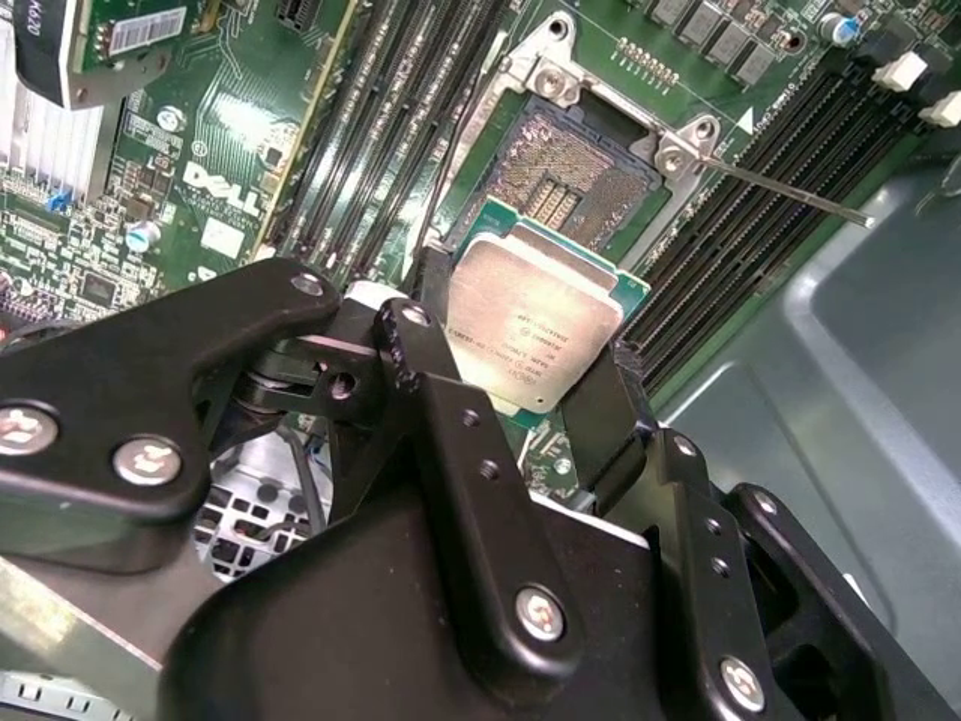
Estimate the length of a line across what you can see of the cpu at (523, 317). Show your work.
Actual size ≈ 4.3 cm
Endpoints: (450, 275), (595, 359)
Size in pixels = √((595 - 450)² + (359 - 275)²) = 168 px
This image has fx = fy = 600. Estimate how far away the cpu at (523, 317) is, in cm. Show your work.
Depth = focal length · actual size / size in pixels = 600 · 4.3 / 168 = 15.4 cm
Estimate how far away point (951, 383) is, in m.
0.154
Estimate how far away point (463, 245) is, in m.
0.138
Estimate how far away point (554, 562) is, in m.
0.070
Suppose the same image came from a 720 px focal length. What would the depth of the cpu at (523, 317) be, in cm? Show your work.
Depth = focal length · actual size / size in pixels = 720 · 4.3 / 168 = 18.4 cm
